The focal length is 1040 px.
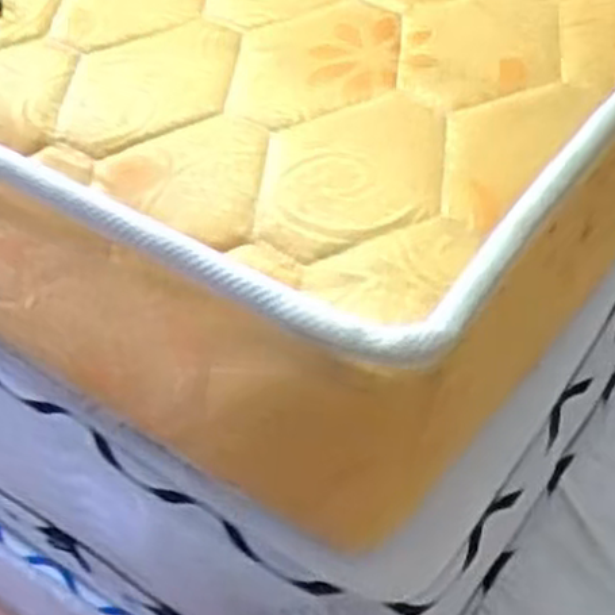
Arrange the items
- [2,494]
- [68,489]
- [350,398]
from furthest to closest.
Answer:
[2,494] > [68,489] > [350,398]

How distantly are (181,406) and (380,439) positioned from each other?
125mm

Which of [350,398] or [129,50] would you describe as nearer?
[350,398]

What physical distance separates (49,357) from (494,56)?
0.36 metres

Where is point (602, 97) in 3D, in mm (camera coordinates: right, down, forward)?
(186, -133, 670)

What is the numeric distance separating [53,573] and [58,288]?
377 mm

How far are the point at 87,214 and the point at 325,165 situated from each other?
14.1 cm

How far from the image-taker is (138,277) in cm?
59.3

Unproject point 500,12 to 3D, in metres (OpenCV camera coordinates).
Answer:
(0.132, -0.202, 0.716)

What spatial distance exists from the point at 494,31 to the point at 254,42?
16.2 cm

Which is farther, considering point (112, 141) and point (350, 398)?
point (112, 141)

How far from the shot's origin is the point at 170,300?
0.58 meters

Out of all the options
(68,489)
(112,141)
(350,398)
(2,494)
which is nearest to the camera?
(350,398)

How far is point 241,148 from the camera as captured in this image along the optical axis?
0.62 metres

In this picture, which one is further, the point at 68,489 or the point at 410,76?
the point at 68,489

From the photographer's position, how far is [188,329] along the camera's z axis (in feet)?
1.91

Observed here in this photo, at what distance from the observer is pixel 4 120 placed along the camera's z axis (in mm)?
645

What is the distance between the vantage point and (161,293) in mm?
586

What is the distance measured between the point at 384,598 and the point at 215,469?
131 mm

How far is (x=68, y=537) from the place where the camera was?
86.4 cm

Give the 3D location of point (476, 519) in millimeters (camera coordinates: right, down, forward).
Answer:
(106, 134, 678)

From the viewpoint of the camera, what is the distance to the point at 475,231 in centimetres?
60.0

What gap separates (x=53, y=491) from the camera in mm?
819
